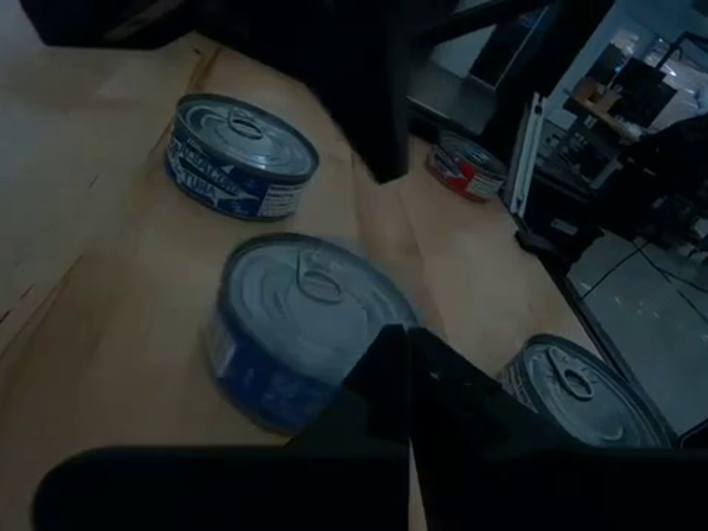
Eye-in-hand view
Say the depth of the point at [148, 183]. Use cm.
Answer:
Estimated at 25.4 centimetres.
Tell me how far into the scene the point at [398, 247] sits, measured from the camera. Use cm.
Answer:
Looks like 33.1 centimetres.
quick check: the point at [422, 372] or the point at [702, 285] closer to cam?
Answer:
The nearer one is the point at [422, 372].
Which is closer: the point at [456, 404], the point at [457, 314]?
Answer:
The point at [456, 404], I think.
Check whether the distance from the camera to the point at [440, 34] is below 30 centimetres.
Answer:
no
